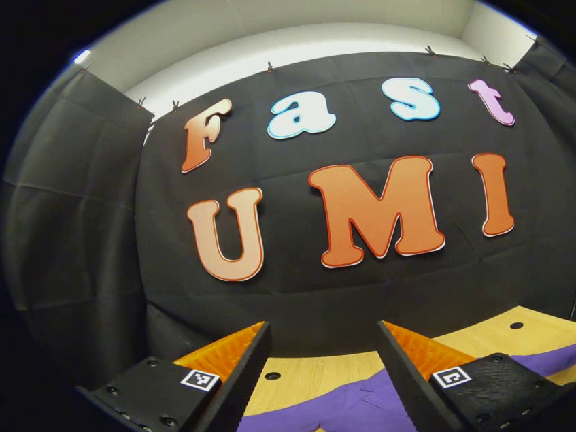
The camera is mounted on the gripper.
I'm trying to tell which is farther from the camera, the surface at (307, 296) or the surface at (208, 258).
The surface at (208, 258)
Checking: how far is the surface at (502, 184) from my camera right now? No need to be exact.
467 millimeters
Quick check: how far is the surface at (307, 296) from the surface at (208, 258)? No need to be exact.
387 millimeters
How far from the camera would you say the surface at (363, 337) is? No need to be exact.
605 millimeters
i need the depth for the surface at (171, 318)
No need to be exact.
785 millimeters
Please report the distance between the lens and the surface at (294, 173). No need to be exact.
692 millimeters
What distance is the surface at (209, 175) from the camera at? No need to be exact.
798 millimeters
